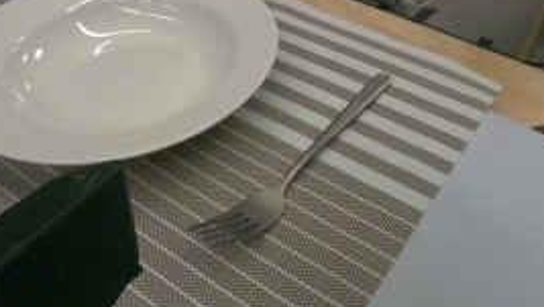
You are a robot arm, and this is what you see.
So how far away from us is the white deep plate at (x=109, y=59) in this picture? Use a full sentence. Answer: Judging by eye, the white deep plate at (x=109, y=59) is 35.0 centimetres from the camera.
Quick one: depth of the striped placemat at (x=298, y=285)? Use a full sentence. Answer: The camera is separated from the striped placemat at (x=298, y=285) by 22.4 centimetres.
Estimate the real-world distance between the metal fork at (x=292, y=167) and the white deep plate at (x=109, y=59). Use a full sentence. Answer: Measured in 3D, the distance from the metal fork at (x=292, y=167) to the white deep plate at (x=109, y=59) is 17.3 centimetres.
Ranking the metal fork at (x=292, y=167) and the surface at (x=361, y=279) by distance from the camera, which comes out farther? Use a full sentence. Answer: As for the metal fork at (x=292, y=167) and the surface at (x=361, y=279), the farther away is the metal fork at (x=292, y=167).
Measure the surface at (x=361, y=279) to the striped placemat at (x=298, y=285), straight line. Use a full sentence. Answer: The surface at (x=361, y=279) and the striped placemat at (x=298, y=285) sit about 3.3 centimetres from each other.
